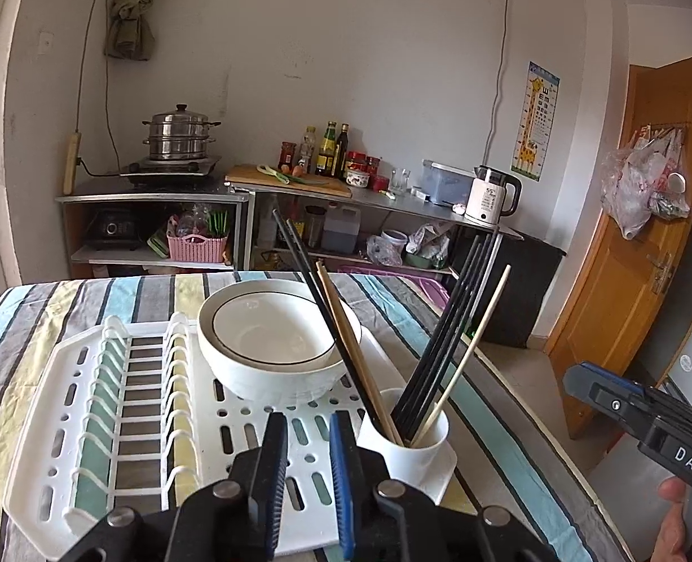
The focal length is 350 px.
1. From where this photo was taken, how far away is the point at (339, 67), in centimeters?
The point at (339, 67) sits about 137.6 cm away.
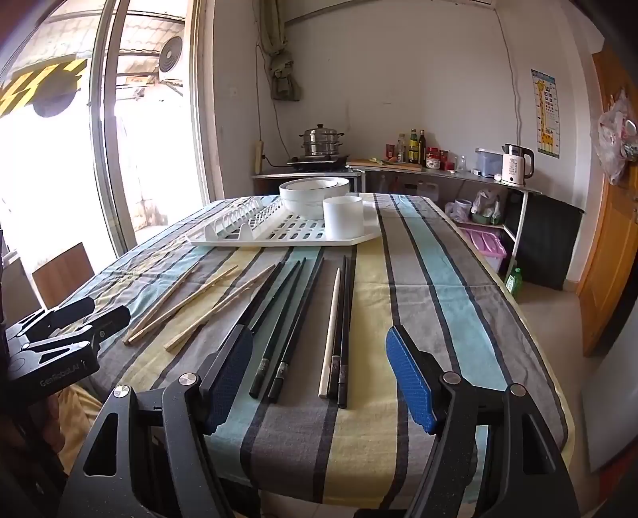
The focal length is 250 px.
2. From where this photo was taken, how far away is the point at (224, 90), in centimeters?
The point at (224, 90) sits about 111.9 cm away.
